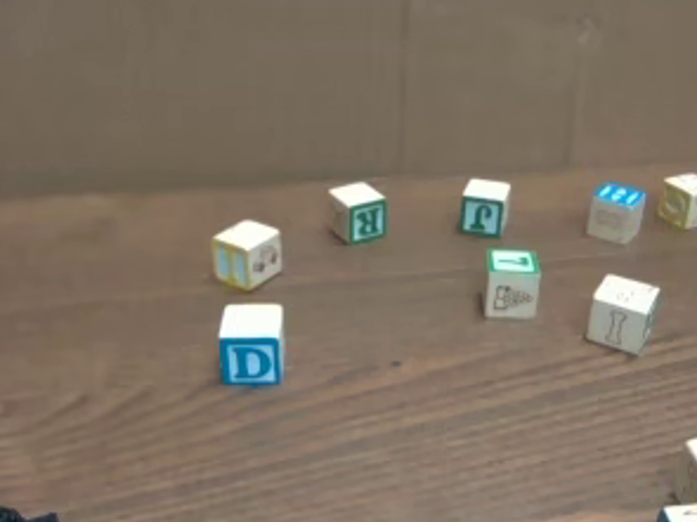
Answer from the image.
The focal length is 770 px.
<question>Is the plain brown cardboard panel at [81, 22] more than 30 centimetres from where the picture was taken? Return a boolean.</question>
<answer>True</answer>
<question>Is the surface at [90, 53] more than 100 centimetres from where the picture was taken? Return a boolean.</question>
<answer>False</answer>
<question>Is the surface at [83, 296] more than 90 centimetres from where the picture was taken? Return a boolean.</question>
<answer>False</answer>
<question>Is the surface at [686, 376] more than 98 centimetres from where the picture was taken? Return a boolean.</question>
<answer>False</answer>
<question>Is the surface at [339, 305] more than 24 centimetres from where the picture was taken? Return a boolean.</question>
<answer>True</answer>
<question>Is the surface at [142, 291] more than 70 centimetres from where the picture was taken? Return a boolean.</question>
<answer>False</answer>
